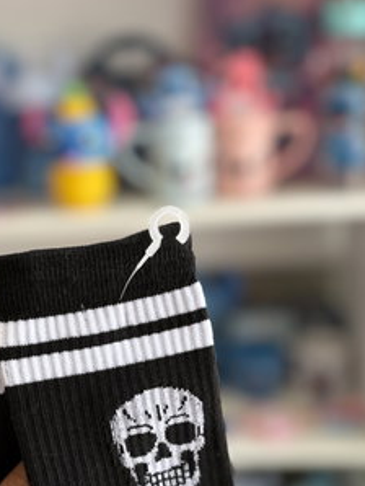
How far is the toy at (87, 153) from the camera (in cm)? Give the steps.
Edges: (81, 82), (80, 208)
Real size ≈ 16.6 cm
Apparent size = √((81 - 80)² + (208 - 82)²) = 126 px
Focal length ≈ 650 px
Depth = focal length × real size / apparent size = 650 × 16.6 / 126 = 85.6 cm
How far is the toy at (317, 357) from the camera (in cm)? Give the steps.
Edges: (321, 322), (321, 401)
Real size ≈ 12.2 cm
Apparent size = 401 - 322 = 79 px
Depth = focal length × real size / apparent size = 650 × 12.2 / 79 = 100.4 cm
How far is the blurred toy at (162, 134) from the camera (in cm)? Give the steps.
Edges: (173, 62), (173, 204)
Real size ≈ 18.3 cm
Apparent size = 204 - 62 = 142 px
Depth = focal length × real size / apparent size = 650 × 18.3 / 142 = 83.8 cm
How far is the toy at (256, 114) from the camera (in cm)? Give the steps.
Edges: (251, 49), (251, 197)
Real size ≈ 19.1 cm
Apparent size = 197 - 49 = 148 px
Depth = focal length × real size / apparent size = 650 × 19.1 / 148 = 83.9 cm
